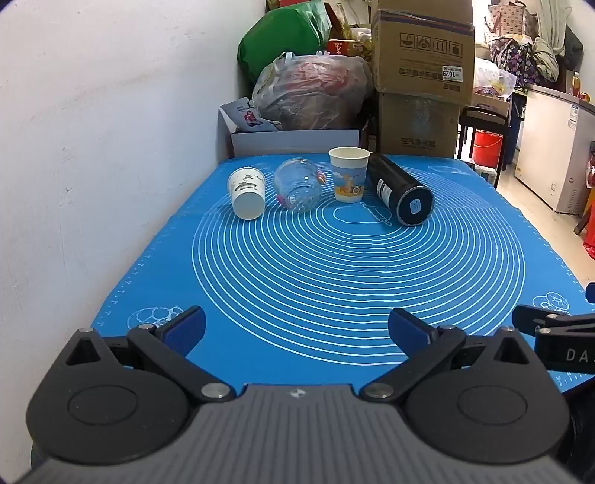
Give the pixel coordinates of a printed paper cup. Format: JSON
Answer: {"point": [349, 174]}
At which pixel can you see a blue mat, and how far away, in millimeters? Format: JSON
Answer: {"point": [335, 283], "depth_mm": 311}
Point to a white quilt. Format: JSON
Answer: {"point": null}
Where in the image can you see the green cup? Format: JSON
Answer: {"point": null}
